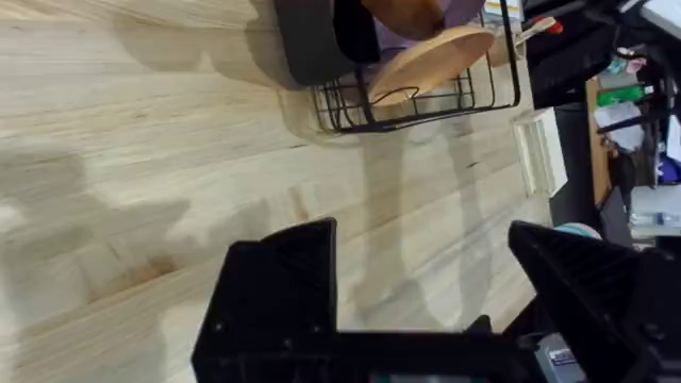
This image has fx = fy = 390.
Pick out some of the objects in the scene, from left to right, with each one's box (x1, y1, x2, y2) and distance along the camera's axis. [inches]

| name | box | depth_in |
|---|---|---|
| black wire dish rack | [313, 0, 520, 134] | 20.6 |
| wooden plate | [369, 26, 495, 106] | 21.0 |
| white wooden box | [512, 109, 567, 197] | 34.5 |

